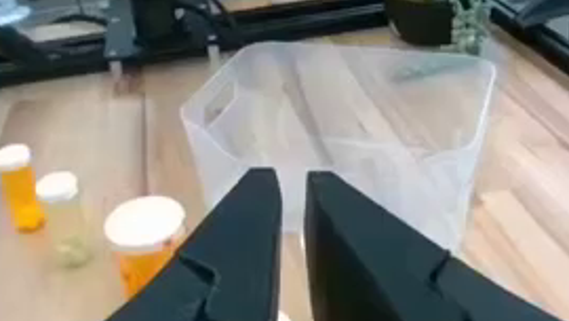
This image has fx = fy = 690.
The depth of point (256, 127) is 22.4 inches.
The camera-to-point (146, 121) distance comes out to 24.5 inches.
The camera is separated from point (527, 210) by 18.7 inches.
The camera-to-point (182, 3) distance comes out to 29.4 inches.
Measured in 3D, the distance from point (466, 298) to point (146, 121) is 22.6 inches.
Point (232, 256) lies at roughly 3.0 inches from the camera.
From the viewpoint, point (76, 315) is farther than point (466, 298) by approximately 13.7 inches.
